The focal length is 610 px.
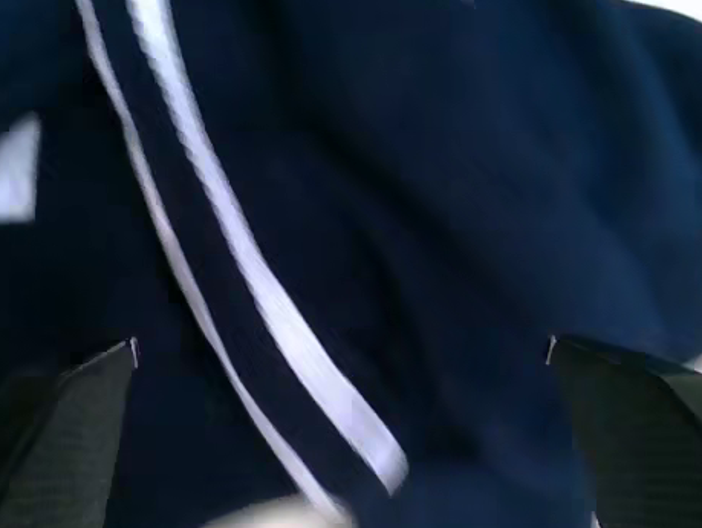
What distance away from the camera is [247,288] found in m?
0.13

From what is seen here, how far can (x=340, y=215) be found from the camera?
137mm

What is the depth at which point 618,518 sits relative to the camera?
83 millimetres

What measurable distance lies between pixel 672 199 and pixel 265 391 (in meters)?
0.10

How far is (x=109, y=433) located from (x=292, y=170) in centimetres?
7.2

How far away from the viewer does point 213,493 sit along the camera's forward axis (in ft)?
0.44

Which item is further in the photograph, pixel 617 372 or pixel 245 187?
pixel 245 187

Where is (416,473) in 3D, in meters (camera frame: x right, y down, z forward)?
(0.015, 0.048, 0.136)

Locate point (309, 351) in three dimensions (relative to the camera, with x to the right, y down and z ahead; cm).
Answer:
(-0.9, 2.0, 13.4)

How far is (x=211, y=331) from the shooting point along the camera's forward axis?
0.13 metres

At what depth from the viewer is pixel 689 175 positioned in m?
0.15

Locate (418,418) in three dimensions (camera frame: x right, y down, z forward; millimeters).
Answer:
(15, 34, 134)

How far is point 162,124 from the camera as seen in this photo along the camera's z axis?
0.13 m

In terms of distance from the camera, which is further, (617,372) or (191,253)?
(191,253)

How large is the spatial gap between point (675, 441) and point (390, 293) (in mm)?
72

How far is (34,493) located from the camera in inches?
2.37

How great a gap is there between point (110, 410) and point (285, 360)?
5.1 centimetres

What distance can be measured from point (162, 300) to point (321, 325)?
0.120ft

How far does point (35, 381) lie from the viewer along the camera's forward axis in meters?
0.07

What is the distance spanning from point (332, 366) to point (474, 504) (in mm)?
47
